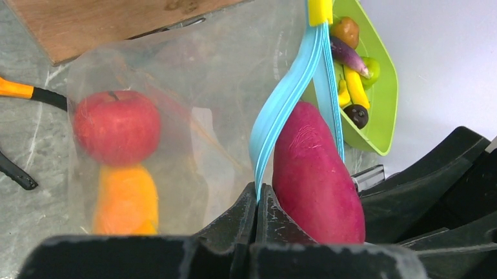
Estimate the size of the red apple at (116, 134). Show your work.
Actual span ≈ 7.8 cm
Edges: (116, 91), (116, 165)
Span in pixels = 165 - 91 = 74 px
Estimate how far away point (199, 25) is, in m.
0.407
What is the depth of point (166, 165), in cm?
36.4
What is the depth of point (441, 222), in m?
0.181
